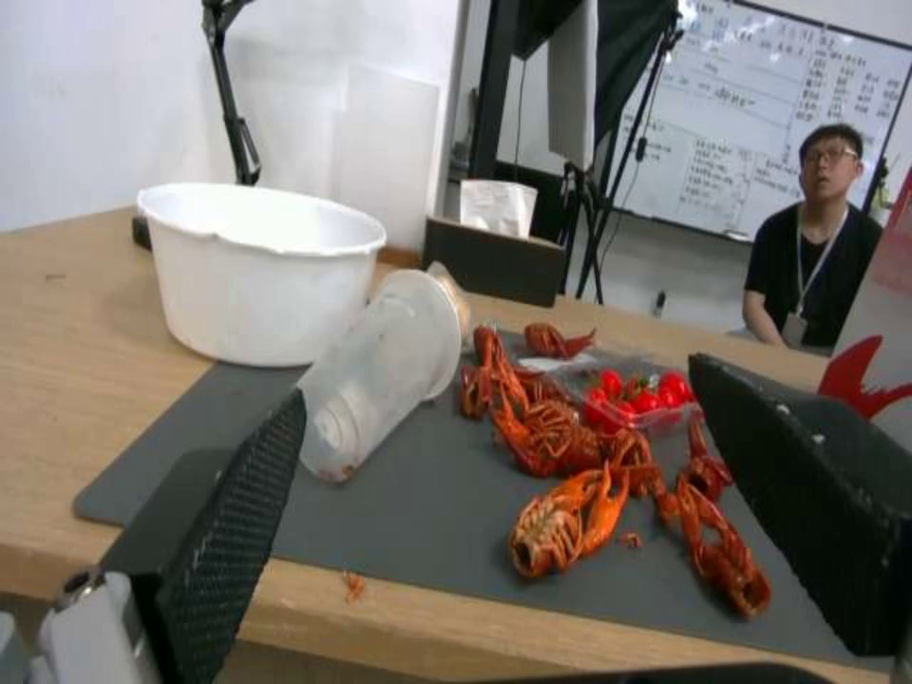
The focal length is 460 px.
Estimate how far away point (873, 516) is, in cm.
6.9
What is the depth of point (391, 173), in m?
0.79
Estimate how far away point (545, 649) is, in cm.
23.7
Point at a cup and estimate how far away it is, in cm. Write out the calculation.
Position in the image: (381, 371)
Opposite edges: (337, 338), (417, 406)
Size in the image = sqrt((417 - 337)^2 + (406 - 338)^2) = 105 px
Real size: about 7.5 cm
Depth = focal length * real size / size in the image = 460 * 7.5 / 105 = 32.9 cm
